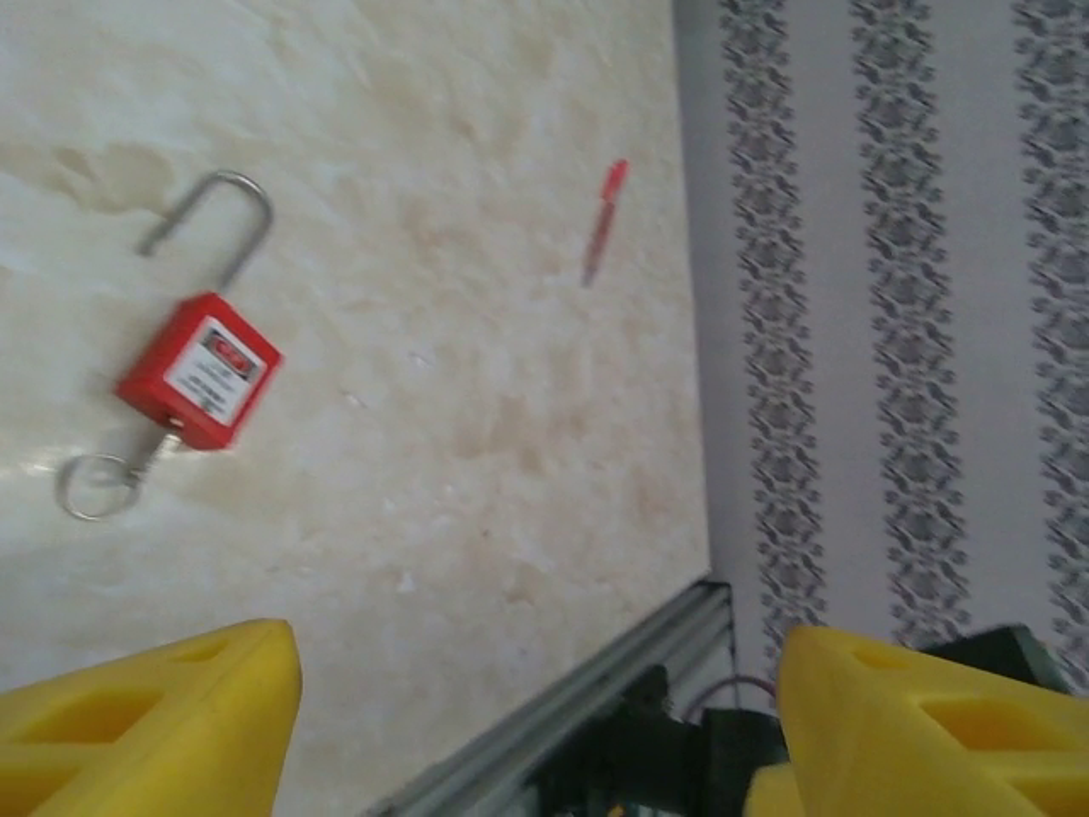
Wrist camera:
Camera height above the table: 25 centimeters
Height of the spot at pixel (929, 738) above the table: 24 centimeters
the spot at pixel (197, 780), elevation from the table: 18 centimeters
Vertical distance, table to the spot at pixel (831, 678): 23 centimeters
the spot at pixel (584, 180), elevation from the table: 0 centimeters
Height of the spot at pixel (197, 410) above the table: 2 centimeters
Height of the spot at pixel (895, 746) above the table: 24 centimeters
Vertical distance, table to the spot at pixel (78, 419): 0 centimeters
